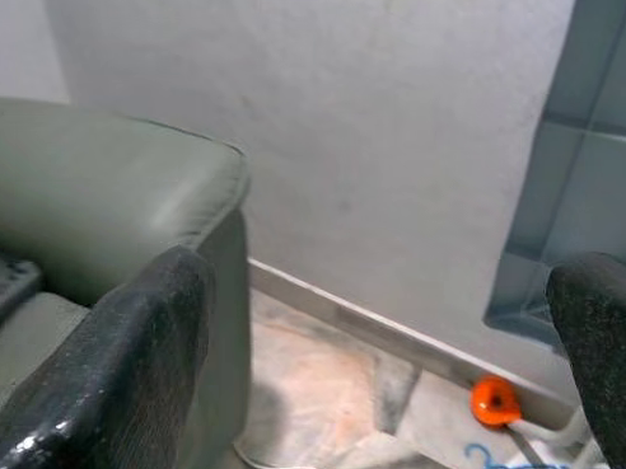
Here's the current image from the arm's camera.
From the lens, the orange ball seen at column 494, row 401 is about 96.5 cm away.
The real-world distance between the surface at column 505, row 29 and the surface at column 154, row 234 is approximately 50.4 cm.
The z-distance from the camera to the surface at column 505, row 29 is 65.5 cm.
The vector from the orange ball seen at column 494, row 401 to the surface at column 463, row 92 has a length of 58.6 cm.
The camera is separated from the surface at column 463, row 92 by 73.6 cm.
